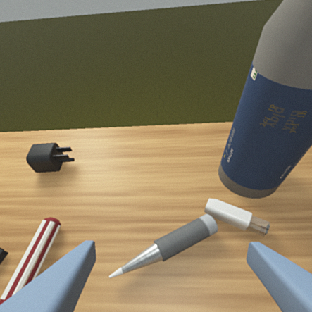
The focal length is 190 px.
1. In this wrist-cam shot, should you move up or down to point straight at the screwdriver?
Down
2. Need the left-right offset of the screwdriver wrt the fingertips.
Left by 0.104 meters
3. What's the planar correction from the current tool axis to the bottle?
Right by 0.068 meters; up by 0.079 meters
4. Determine the left-right offset of the plug @ 237,217 from the fingertips.
Right by 0.063 meters
5. How far must the arm move sideways so the gripper is aligned with the marker?
Right by 0.006 meters
